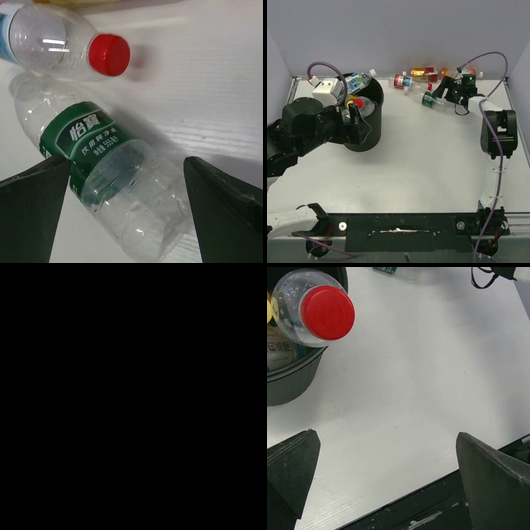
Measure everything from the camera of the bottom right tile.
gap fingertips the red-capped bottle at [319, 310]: 0.082 m.
